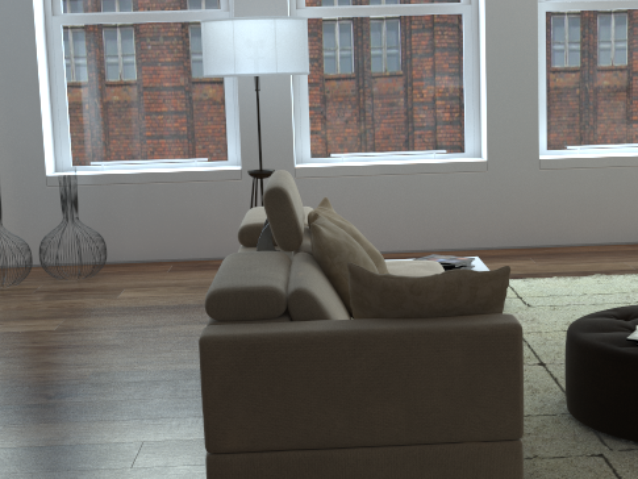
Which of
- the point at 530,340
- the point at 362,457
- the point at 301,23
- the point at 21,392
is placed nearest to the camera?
the point at 362,457

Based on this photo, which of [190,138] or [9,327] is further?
[190,138]

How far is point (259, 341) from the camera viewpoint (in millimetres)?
3574

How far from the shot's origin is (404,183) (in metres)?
8.75

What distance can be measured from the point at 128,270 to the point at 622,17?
4207 mm

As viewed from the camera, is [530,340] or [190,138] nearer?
[530,340]

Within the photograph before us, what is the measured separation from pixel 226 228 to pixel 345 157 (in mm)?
1083

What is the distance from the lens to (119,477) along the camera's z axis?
13.4ft

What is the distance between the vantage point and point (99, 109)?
900 centimetres

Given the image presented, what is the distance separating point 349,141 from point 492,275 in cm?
548

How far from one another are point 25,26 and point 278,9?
6.00 ft

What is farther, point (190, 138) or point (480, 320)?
point (190, 138)

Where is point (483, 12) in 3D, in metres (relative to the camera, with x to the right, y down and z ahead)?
(1.22, -1.68, 8.64)

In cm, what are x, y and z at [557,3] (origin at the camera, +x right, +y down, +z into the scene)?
(183, -181, 889)

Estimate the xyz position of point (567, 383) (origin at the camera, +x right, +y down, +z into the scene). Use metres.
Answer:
(0.96, 0.56, 4.46)

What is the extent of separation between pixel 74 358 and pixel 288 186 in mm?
1779

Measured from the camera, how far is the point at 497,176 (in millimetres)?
8743

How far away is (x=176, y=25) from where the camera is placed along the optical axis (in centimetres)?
892

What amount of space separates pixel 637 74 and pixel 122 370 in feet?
16.9

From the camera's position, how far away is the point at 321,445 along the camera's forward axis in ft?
11.9

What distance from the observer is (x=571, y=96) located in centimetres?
899

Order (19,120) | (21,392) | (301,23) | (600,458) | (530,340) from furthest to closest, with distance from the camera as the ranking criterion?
(19,120) > (301,23) > (530,340) > (21,392) > (600,458)

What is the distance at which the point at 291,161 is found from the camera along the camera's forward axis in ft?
28.6
